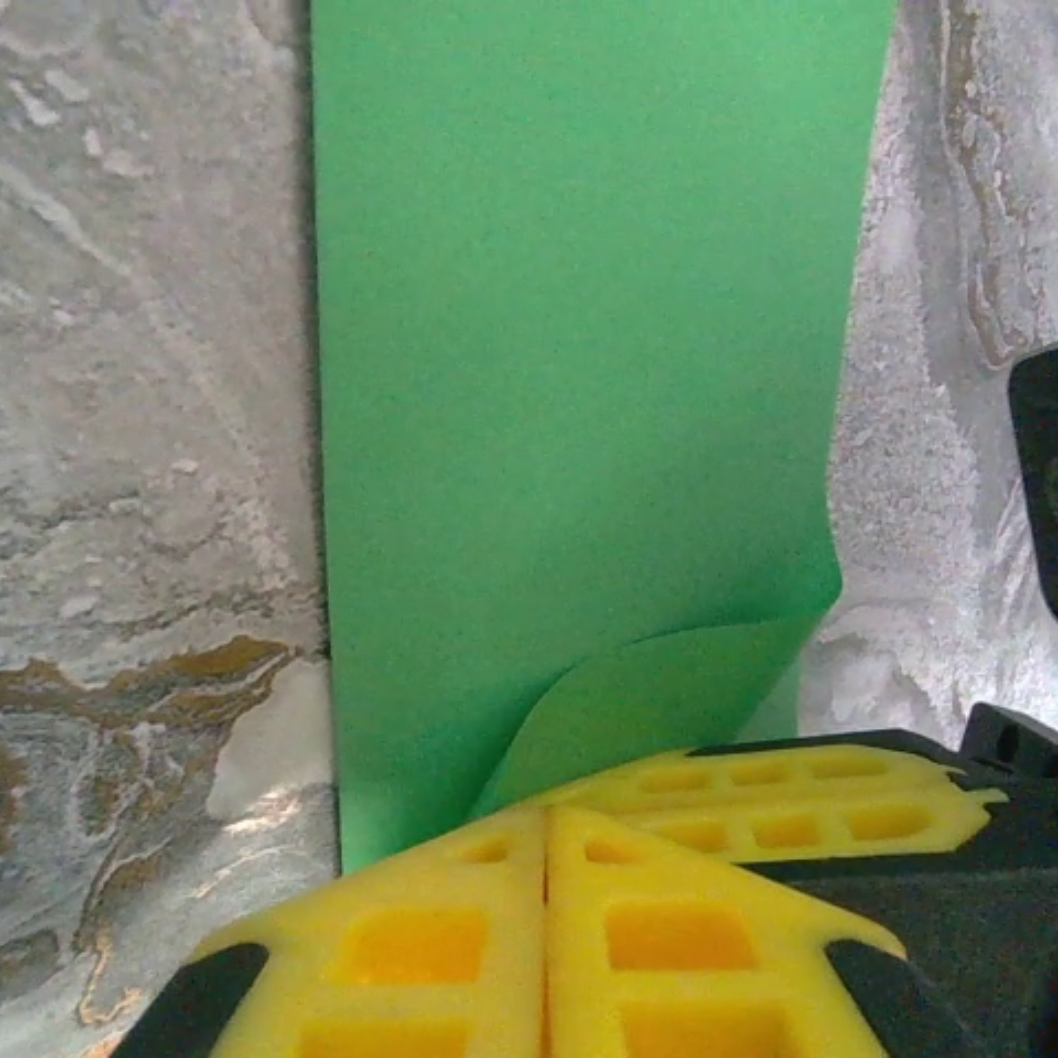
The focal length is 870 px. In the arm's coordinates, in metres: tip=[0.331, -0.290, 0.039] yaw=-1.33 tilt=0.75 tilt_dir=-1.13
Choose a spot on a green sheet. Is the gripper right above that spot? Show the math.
Green sheet: at (589, 208)
Where the gripper would land: (425, 772)
Offset right in the image ≈ 0.025 m
Offset up in the image ≈ 0.067 m
Image right, in the arm's axes = (cos(yaw), sin(yaw)) = (cos(-1.33), sin(-1.33)) = (0.238, -0.971)
Image up, in the arm's axes = (-sin(yaw), cos(yaw)) = (0.971, 0.238)
Move = offset right * image right + offset up * image up = 0.025 * (0.238, -0.971) + 0.067 * (0.971, 0.238) = (0.071, -0.008) m
Goal = tip + move = (0.331, -0.290) + (0.071, -0.008) = (0.402, -0.298) m
Distance to move = sqrt(0.071^2 + (-0.008)^2) = 0.071 m
Lined up (within 0.02 m)? 0.071 >= 0.02, so no
